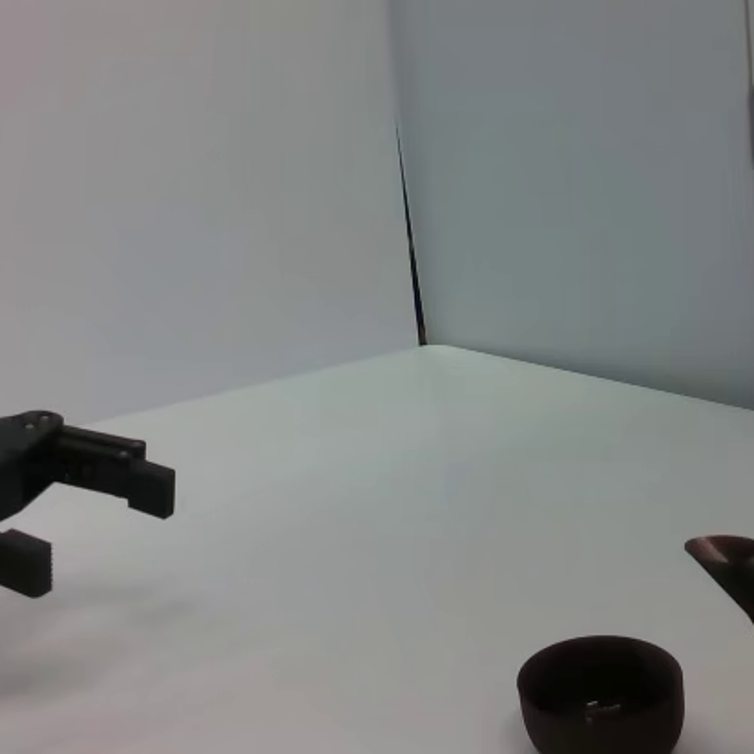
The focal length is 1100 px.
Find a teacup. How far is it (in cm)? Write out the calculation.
Position in the image: (597, 694)
Endpoints: (519, 694), (683, 694)
Span in pixels = 683 − 519 = 164 px
Actual span ≈ 5.1 cm
Distance = focal length × actual span / span in pixels = 1100 × 5.1 / 164 = 34.2 cm
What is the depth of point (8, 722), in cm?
41.5
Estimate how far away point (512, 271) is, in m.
0.903
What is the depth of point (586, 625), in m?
0.444
